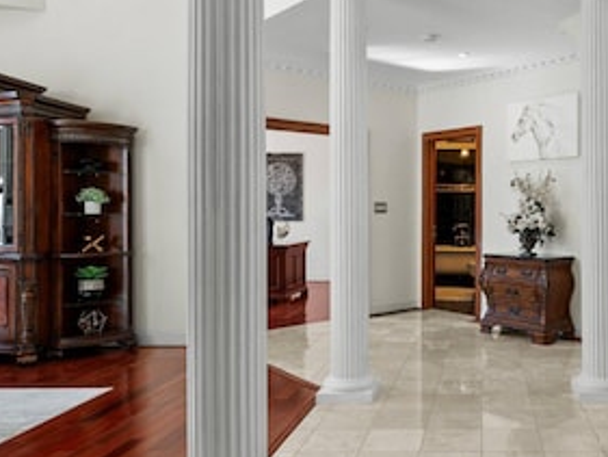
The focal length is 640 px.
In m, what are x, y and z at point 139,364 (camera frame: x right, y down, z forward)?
(-1.25, 1.09, 5.58)

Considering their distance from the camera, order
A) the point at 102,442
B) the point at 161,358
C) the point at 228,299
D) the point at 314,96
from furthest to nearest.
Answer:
1. the point at 314,96
2. the point at 161,358
3. the point at 102,442
4. the point at 228,299

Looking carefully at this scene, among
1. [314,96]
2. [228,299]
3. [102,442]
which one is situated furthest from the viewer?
[314,96]

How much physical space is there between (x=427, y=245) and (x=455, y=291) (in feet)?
2.66

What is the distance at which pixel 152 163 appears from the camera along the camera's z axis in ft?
20.6

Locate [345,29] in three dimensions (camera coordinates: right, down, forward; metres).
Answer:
(0.29, -1.32, 4.27)

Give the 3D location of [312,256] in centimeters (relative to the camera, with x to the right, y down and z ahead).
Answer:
(23, 49, 1154)

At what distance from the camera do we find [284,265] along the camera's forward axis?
29.3ft

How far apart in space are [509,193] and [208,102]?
16.7 feet

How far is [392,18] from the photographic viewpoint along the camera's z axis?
17.1ft

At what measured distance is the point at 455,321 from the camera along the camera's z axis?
693cm

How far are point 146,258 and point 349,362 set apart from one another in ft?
8.99

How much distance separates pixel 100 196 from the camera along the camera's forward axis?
5950 mm

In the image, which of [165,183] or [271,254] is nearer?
[165,183]

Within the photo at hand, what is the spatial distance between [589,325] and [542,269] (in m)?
1.72

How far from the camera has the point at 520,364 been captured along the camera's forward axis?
16.1 feet

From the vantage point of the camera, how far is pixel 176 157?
20.4ft

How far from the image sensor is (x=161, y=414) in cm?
424

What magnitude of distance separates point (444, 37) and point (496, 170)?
5.80ft

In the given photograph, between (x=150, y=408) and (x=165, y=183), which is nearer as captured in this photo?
(x=150, y=408)

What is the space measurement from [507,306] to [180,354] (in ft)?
9.78

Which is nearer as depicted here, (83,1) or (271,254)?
(83,1)

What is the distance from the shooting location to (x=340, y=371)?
4227 millimetres
